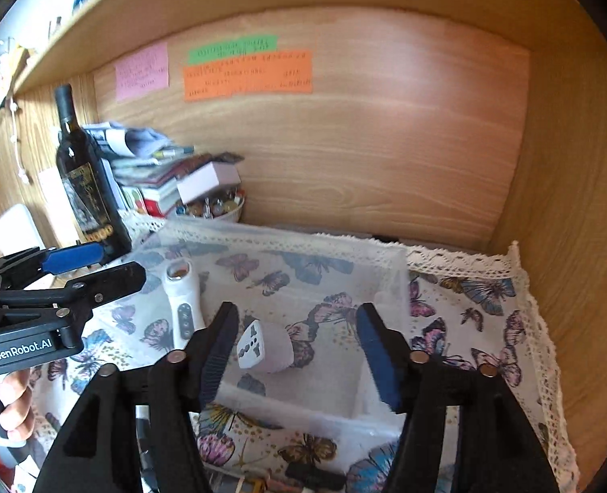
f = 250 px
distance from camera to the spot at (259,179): 0.376 meters.
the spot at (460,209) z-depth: 0.323 meters.
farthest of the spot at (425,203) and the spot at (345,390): The spot at (425,203).
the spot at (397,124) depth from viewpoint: 0.283 meters.
